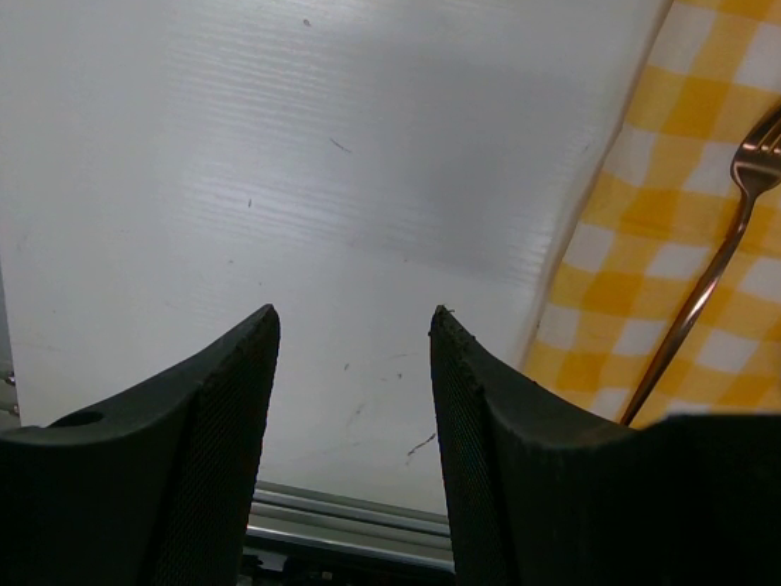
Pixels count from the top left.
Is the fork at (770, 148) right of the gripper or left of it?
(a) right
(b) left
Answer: a
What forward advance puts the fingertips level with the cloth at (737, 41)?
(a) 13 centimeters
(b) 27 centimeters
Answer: a
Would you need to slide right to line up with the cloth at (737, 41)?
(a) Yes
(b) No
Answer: a
